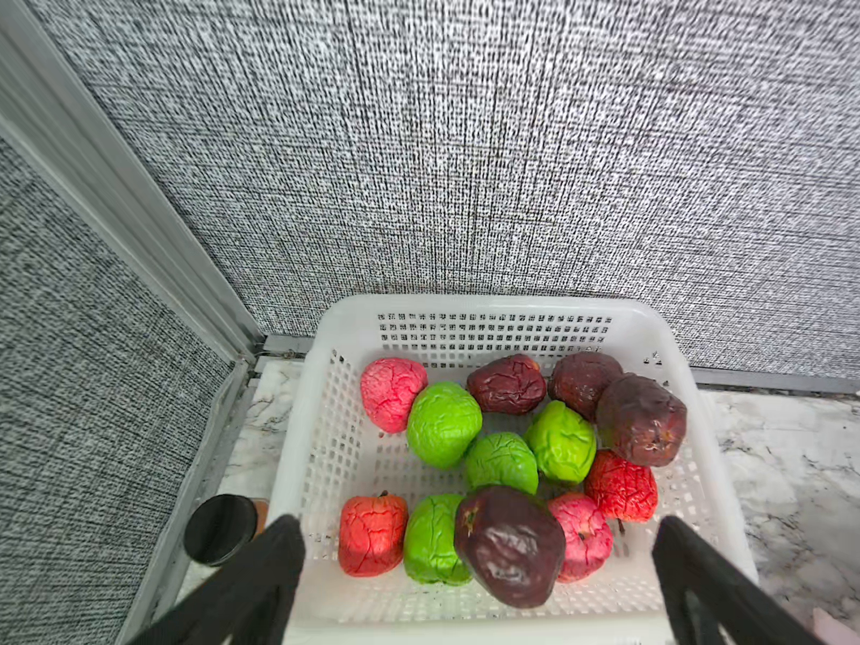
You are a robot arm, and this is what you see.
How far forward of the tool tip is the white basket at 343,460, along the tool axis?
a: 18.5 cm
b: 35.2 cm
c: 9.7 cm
a

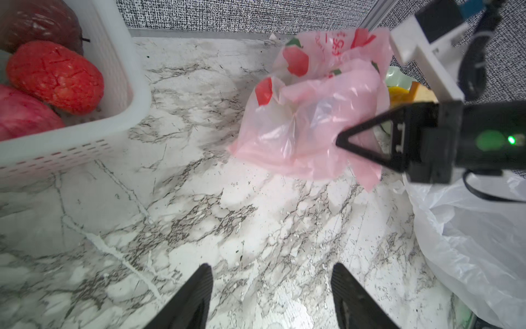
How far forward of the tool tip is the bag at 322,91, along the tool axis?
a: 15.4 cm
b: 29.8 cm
a

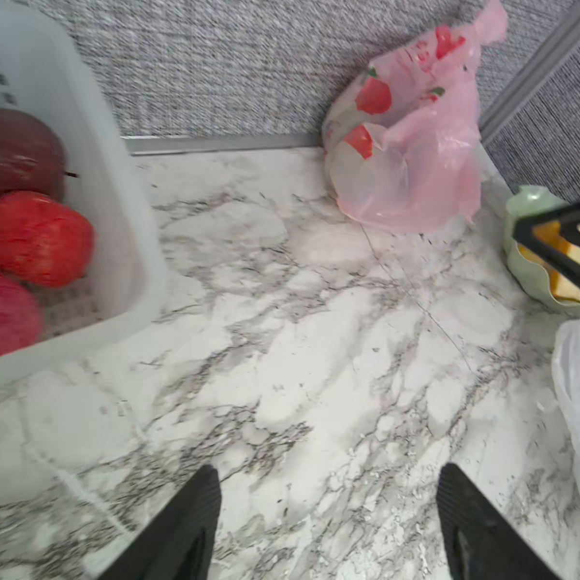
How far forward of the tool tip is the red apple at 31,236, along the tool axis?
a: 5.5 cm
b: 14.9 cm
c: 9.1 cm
b

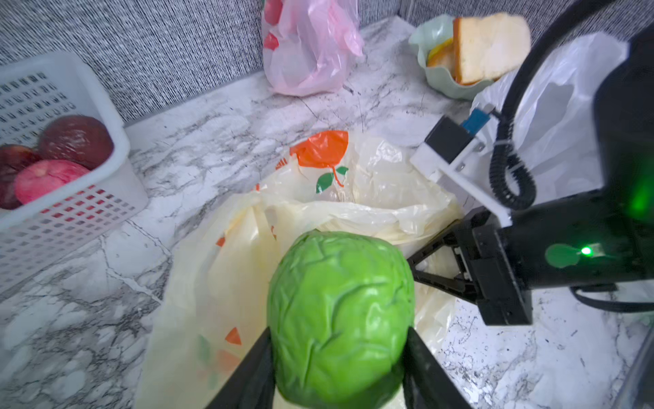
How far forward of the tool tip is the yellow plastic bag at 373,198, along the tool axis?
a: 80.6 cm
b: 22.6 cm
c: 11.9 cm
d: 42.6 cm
c

